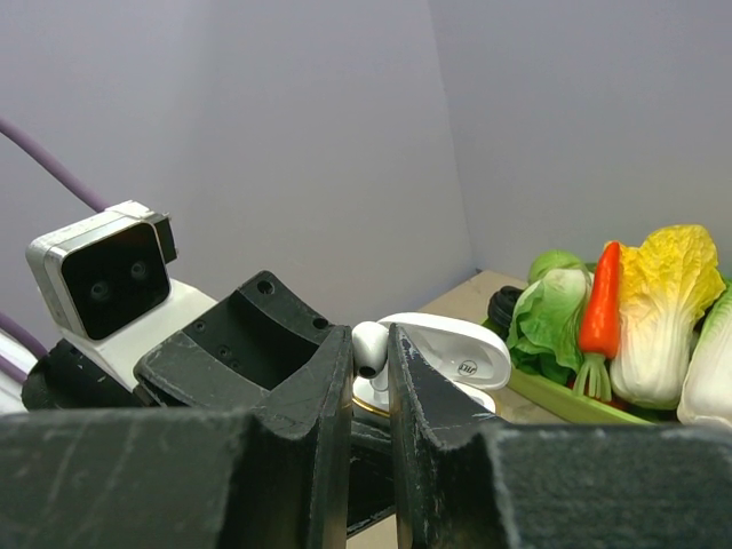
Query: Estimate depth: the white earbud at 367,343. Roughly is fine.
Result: 15 centimeters.
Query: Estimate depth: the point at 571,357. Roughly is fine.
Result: 51 centimeters.
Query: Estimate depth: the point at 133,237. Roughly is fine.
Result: 18 centimeters.
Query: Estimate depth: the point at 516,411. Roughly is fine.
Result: 61 centimeters.
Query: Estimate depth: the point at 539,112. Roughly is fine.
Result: 72 centimeters.
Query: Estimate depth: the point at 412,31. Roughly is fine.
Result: 81 centimeters.
